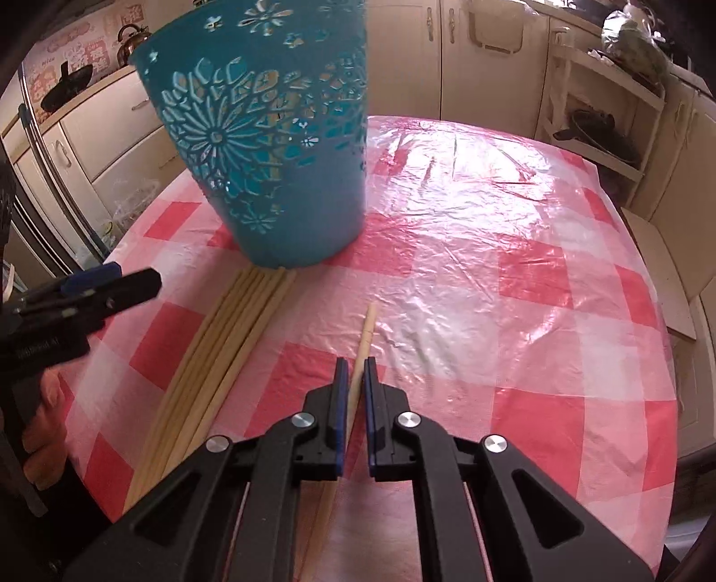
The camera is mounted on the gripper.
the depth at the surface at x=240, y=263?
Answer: Looks like 7.2 in.
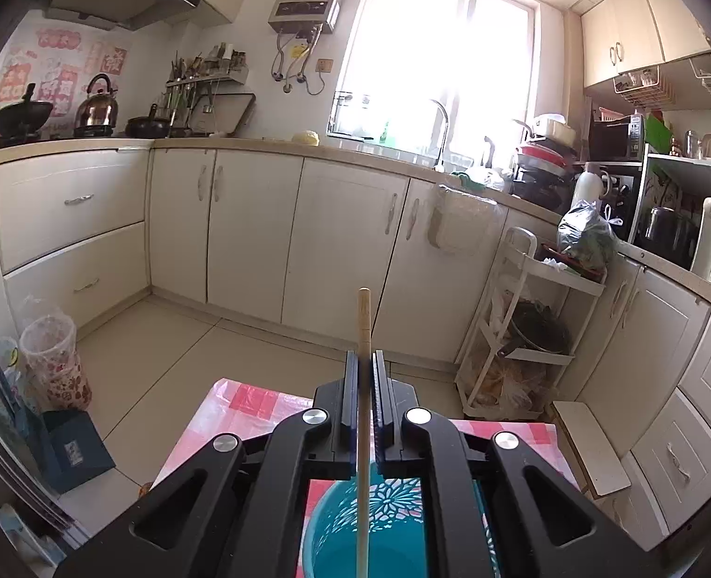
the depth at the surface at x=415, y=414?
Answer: Looks like 3.2 in.
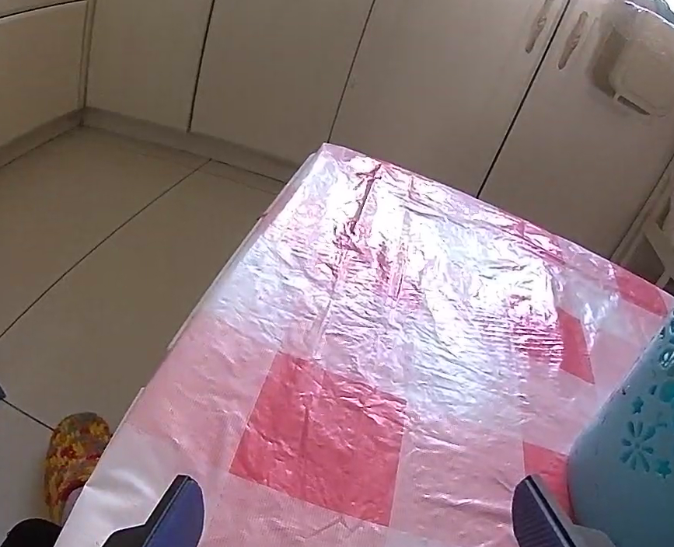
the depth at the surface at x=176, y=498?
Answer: Looks like 3.7 in.
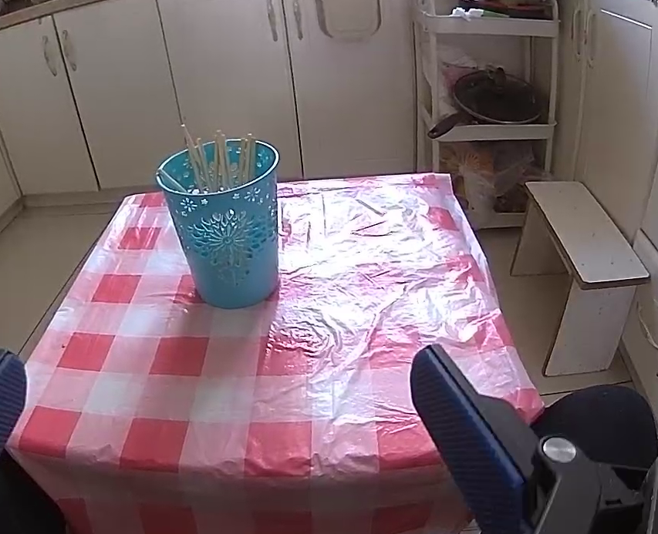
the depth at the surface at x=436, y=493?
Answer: Looks like 15.1 in.
